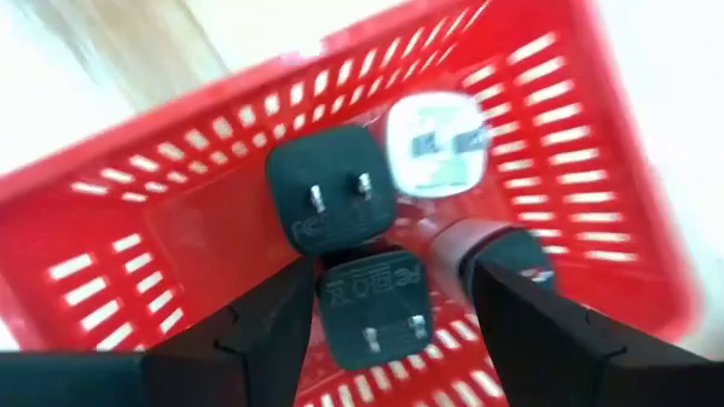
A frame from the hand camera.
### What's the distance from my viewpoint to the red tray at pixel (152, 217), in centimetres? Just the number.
13.1

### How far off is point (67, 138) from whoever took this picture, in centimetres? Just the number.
12.9

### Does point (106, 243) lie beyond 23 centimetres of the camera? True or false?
false

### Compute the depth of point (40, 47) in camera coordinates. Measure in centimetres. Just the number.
12.7

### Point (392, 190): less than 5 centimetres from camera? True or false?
false

